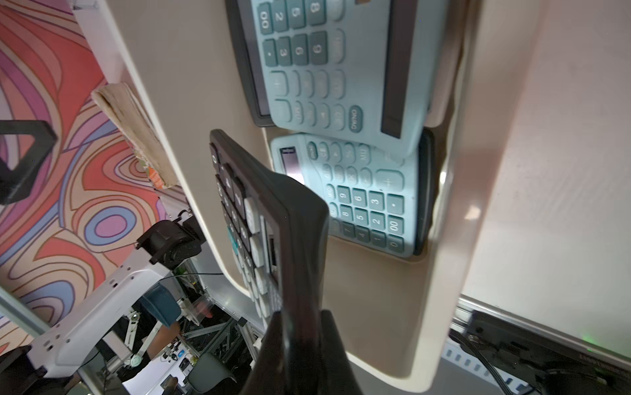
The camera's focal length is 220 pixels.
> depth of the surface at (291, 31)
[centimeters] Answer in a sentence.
From the lens, the surface at (291, 31) is about 16.9 cm away.
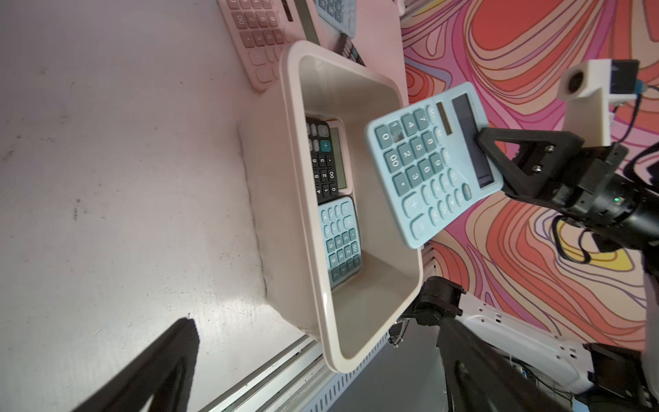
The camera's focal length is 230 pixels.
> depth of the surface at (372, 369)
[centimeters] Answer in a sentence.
From the lens, the surface at (372, 369) is about 48.6 cm away.
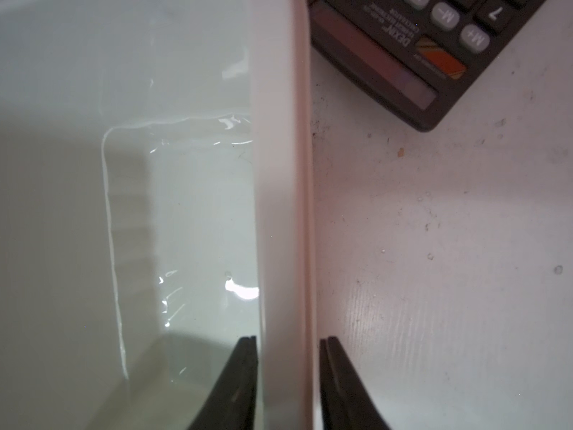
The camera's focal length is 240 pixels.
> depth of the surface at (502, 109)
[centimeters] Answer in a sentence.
From the lens, the surface at (502, 109) is about 15.7 cm away.
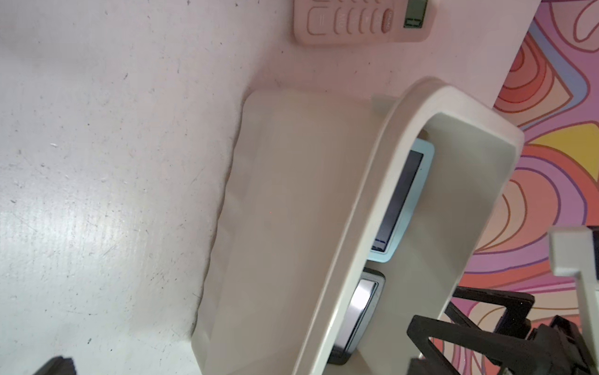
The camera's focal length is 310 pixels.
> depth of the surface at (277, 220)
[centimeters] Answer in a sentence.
From the lens, the surface at (277, 220) is about 19.7 cm away.
